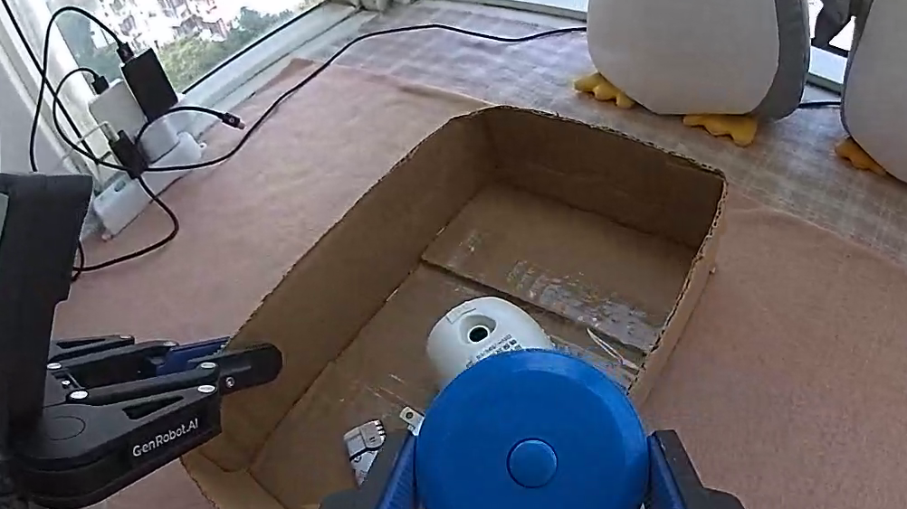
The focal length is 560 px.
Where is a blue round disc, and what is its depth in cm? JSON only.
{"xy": [529, 452], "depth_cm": 10.9}
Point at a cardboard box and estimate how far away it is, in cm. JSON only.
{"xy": [579, 223], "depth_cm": 33.5}
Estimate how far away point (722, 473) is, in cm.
23.7
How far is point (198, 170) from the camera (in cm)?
45.7
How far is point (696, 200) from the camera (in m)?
0.285
